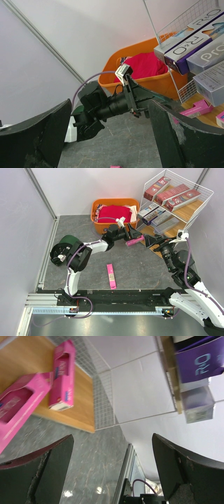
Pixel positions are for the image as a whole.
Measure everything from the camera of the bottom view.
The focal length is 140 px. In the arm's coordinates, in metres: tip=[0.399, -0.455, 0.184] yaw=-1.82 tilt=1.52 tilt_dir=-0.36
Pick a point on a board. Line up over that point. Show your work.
Board: pixel (84, 402)
Spot straight below the gripper: (21, 459)
Gap right in the picture ≈ 0.108 m
Gap up in the picture ≈ 0.191 m
Picture right, in the arm's axes = (cos(yaw), sin(yaw)) = (cos(-1.82), sin(-1.82)) = (-0.247, -0.969)
Picture up, in the arm's axes = (-sin(yaw), cos(yaw)) = (0.969, -0.247)
Move = gap right × picture right + gap up × picture up = 0.108 × (-0.247, -0.969) + 0.191 × (0.969, -0.247) = (0.158, -0.152) m
New position = tip + move = (0.399, -0.455) + (0.158, -0.152) = (0.557, -0.607) m
Length of the move = √(0.158² + (-0.152)²) = 0.219 m
Lined up before the move (within 0.02 m)? 0.219 ≥ 0.02, so no
